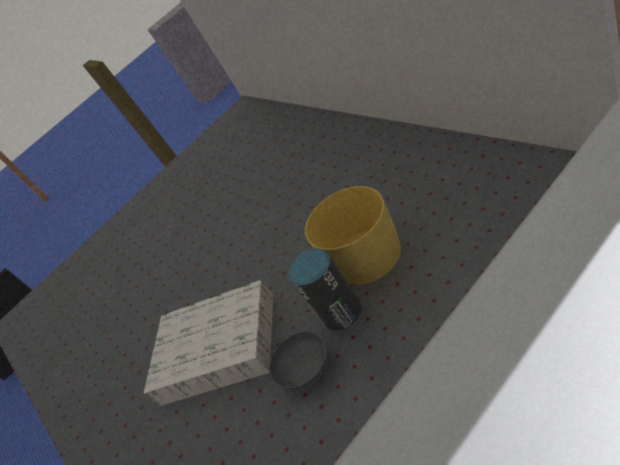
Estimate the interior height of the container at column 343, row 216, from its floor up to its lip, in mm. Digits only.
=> 91
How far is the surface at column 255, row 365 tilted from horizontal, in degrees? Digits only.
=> 90
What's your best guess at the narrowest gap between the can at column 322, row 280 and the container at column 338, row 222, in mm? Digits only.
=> 15
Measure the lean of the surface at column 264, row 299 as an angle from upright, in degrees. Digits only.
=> 0
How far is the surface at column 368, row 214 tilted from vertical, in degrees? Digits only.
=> 6
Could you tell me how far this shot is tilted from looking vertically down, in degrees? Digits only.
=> 53
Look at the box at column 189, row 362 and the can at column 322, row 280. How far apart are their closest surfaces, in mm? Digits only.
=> 93
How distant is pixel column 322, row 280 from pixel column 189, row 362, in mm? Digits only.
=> 273
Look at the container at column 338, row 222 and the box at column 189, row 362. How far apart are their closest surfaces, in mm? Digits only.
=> 114
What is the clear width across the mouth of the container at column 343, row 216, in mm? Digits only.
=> 130
